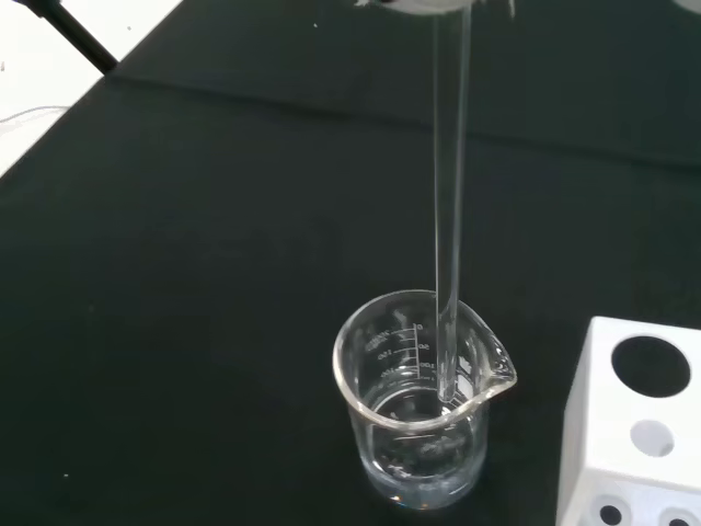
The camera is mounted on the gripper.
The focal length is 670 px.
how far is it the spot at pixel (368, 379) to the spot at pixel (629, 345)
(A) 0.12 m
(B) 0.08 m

(A) 0.12 m

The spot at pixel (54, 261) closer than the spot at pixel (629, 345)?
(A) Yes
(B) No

(B) No

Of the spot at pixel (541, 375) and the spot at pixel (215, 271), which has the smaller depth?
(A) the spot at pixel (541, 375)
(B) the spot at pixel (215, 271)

(A) the spot at pixel (541, 375)

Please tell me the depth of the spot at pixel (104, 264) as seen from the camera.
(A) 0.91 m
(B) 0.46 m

(B) 0.46 m

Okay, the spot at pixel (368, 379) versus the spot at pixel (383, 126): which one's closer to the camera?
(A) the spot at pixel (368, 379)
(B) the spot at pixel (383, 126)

(A) the spot at pixel (368, 379)

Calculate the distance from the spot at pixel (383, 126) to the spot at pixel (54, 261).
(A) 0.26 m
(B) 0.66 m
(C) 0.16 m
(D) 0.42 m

(A) 0.26 m

